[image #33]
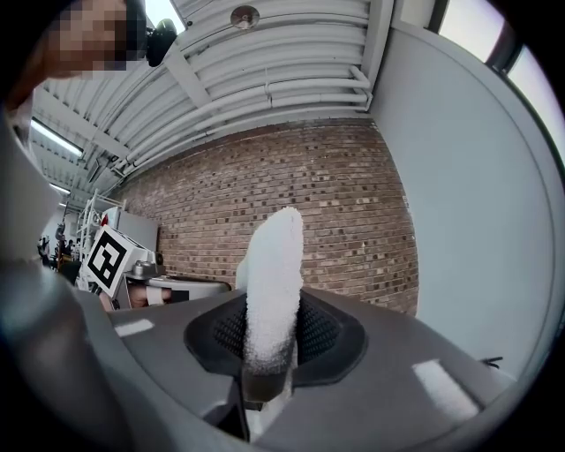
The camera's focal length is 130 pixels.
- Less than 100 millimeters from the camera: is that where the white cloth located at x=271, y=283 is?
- Yep.
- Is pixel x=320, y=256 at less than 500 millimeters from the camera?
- Nope.
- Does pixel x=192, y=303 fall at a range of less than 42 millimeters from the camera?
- Nope.
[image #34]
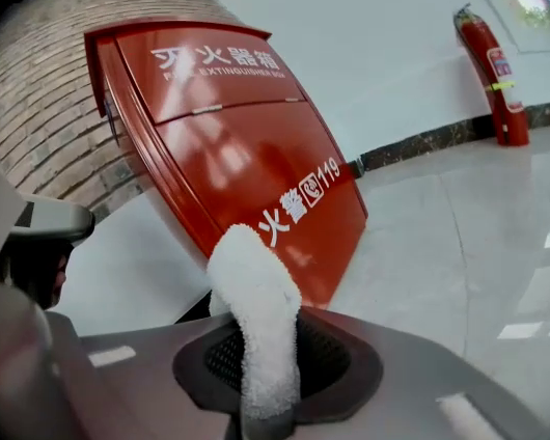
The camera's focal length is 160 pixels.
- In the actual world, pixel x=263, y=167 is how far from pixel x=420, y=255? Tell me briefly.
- Best guess: 279 millimeters.
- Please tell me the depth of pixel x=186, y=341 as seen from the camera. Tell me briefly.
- Estimated at 49 millimeters.
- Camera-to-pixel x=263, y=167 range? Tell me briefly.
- 180 millimeters, roughly.
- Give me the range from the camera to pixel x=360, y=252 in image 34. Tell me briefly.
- Looks like 286 millimeters.
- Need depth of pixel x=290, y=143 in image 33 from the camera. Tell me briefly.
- Around 1230 millimeters.
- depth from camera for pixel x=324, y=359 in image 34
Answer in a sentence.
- It's roughly 60 millimeters from the lens.
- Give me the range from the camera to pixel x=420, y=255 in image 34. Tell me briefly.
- 193 millimeters from the camera.
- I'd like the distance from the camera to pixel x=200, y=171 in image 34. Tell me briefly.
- 136 millimeters or so.
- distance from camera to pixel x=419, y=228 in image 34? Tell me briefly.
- Roughly 237 millimeters.
